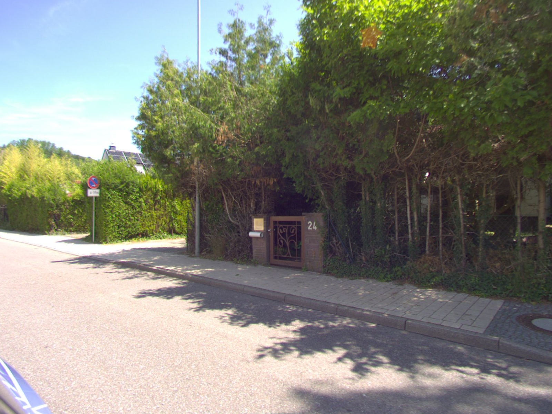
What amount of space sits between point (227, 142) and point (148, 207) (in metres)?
8.58

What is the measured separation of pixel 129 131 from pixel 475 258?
1051 cm

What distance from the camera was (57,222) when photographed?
2072 cm

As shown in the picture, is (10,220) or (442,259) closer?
(442,259)

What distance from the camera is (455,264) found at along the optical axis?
20.0 feet

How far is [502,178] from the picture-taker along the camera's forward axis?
560cm

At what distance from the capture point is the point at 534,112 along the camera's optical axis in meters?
4.30

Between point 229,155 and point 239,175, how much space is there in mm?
648

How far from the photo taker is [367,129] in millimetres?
6374

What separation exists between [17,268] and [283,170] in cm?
758

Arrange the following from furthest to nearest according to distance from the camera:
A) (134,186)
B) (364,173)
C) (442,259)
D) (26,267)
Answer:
1. (134,186)
2. (26,267)
3. (364,173)
4. (442,259)

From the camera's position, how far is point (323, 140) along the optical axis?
6406 millimetres

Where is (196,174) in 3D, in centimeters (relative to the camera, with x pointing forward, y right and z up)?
(1091, -250, 100)

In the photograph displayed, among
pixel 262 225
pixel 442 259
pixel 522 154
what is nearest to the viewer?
pixel 522 154

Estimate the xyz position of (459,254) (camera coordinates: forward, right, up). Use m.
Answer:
(5.98, 3.23, -0.80)

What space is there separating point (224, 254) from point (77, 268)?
12.9 ft

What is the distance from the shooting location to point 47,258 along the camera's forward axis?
37.7 feet

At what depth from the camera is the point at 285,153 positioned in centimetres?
776

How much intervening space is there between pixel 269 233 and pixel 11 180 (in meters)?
27.2

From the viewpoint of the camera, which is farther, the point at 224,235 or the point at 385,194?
the point at 224,235

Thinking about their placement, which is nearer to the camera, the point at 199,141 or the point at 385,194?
the point at 385,194

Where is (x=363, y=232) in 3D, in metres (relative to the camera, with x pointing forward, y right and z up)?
(7.92, 2.04, -0.56)

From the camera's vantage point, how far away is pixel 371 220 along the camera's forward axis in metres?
6.98
